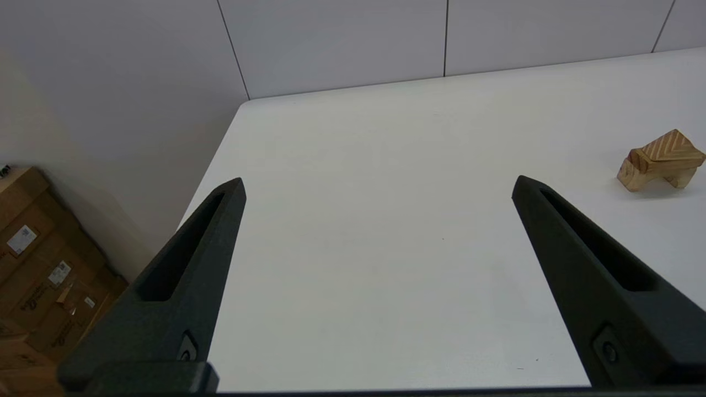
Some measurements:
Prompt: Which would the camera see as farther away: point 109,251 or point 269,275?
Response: Point 109,251

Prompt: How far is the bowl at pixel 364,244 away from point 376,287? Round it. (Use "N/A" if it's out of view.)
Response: N/A

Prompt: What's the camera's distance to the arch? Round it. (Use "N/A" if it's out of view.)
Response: 40cm

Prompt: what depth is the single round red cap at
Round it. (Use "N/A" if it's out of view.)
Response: N/A

